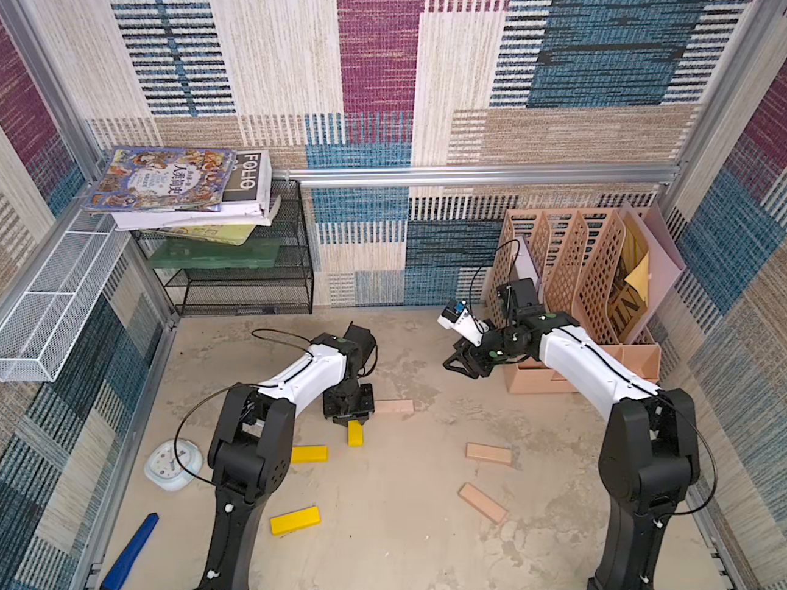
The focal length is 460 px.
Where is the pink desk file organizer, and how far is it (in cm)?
(608, 272), 107.8 cm
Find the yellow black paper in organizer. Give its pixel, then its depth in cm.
(628, 299), 100.8 cm
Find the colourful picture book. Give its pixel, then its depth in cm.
(141, 179), 83.0 cm
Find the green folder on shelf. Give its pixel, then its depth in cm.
(165, 252), 101.4 cm
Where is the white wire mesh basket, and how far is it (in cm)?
(35, 335), 72.5 cm
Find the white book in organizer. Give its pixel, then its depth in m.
(525, 262), 1.017 m
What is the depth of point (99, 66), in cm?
79.8
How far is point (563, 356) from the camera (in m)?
0.66
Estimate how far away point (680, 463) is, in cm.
54.1
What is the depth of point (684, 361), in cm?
98.9
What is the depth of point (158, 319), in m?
1.23
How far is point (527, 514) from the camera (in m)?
0.88
